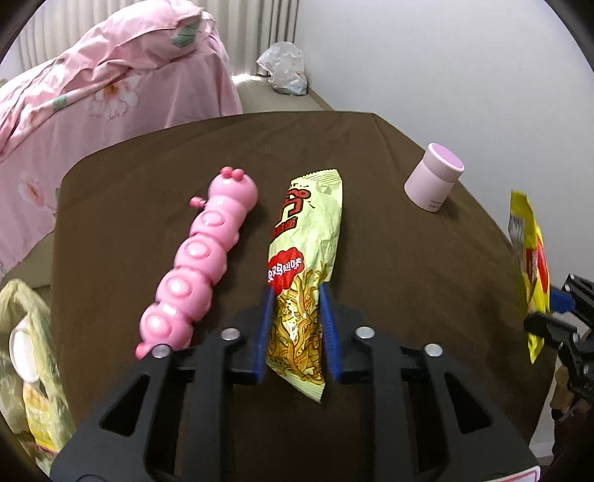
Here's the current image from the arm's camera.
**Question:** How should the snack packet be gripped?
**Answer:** gently, to avoid crushing its contents

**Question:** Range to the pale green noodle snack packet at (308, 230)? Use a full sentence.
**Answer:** From the viewpoint of this photo, the pale green noodle snack packet at (308, 230) is 134 millimetres away.

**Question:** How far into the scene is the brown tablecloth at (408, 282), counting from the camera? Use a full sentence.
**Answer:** In camera coordinates, the brown tablecloth at (408, 282) has a depth of 168 millimetres.

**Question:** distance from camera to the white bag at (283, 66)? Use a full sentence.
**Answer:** Along the camera's viewing axis, the white bag at (283, 66) is 1300 millimetres out.

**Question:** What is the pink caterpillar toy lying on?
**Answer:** the brown-covered table

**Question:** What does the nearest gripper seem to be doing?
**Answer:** picking up or placing a snack packet

